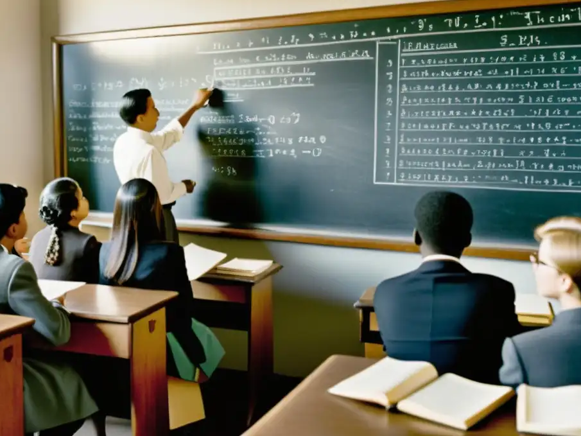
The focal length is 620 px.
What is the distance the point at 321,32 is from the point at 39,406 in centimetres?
223

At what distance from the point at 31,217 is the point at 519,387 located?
3.56 m

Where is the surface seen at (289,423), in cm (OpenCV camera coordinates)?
(0, 40, 122)

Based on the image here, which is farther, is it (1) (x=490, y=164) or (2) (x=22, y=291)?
(1) (x=490, y=164)

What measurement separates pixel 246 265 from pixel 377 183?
2.60 feet

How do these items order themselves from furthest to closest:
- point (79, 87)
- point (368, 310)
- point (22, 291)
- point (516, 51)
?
point (79, 87) → point (516, 51) → point (368, 310) → point (22, 291)

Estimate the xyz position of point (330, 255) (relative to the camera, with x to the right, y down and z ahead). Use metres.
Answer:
(0.21, 0.20, 3.36)

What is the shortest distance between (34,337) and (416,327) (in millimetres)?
1328

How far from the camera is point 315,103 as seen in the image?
10.8ft

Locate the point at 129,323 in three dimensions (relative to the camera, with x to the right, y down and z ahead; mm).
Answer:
(-541, 353, 2070)

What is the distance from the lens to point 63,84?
4.03 m

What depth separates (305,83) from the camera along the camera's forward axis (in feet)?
10.8

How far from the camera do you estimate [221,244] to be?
11.9 feet

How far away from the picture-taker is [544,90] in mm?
2845

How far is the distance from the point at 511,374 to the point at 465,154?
177 centimetres

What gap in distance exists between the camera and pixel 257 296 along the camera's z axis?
3.02m

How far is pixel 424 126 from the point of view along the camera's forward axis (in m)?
3.08

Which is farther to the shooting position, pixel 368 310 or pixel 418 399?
pixel 368 310

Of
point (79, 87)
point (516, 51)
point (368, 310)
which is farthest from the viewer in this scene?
point (79, 87)

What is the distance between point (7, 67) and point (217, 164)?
1.53m

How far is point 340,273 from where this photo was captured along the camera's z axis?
11.0ft

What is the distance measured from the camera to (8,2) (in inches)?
151

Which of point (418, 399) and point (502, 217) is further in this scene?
point (502, 217)
